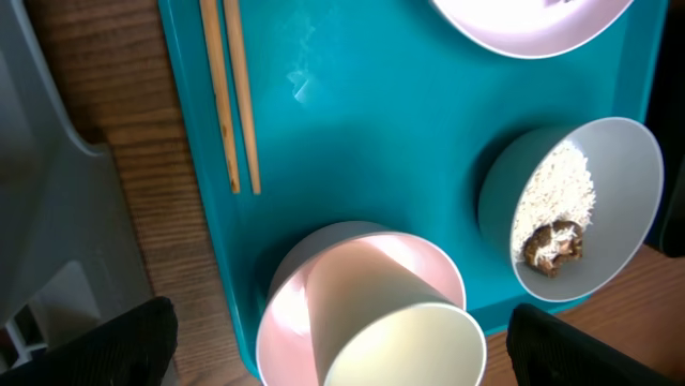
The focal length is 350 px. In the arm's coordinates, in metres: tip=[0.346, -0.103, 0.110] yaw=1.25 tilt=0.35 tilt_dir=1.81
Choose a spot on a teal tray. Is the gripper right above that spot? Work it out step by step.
Teal tray: pixel (393, 107)
Spot straight below the gripper: (284, 199)
Error right in the image ≈ 0.065 m
Error up in the image ≈ 0.051 m
Image right, in the arm's axes = (cos(yaw), sin(yaw)) = (cos(1.25), sin(1.25)) = (0.315, 0.949)
Image up, in the arm's axes = (-sin(yaw), cos(yaw)) = (-0.949, 0.315)
Move = error right × image right + error up × image up = 0.065 × (0.315, 0.949) + 0.051 × (-0.949, 0.315) = (-0.028, 0.078) m
Goal = tip + move = (0.346, -0.103) + (-0.028, 0.078) = (0.318, -0.025) m
Length of the move = √((-0.028)² + 0.078²) = 0.083 m
Lined up (within 0.02 m)? 0.083 ≥ 0.02, so no
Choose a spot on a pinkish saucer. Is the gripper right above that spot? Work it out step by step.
Pinkish saucer: pixel (286, 366)
Spot straight below the gripper: (284, 199)
Error right in the image ≈ -0.007 m
Error up in the image ≈ -0.087 m
Image right, in the arm's axes = (cos(yaw), sin(yaw)) = (cos(1.25), sin(1.25)) = (0.315, 0.949)
Image up, in the arm's axes = (-sin(yaw), cos(yaw)) = (-0.949, 0.315)
Move = error right × image right + error up × image up = -0.007 × (0.315, 0.949) + (-0.087) × (-0.949, 0.315) = (0.080, -0.034) m
Goal = tip + move = (0.346, -0.103) + (0.080, -0.034) = (0.426, -0.137) m
Length of the move = √(0.080² + (-0.034)²) = 0.087 m
Lined up (within 0.02 m)? 0.087 ≥ 0.02, so no
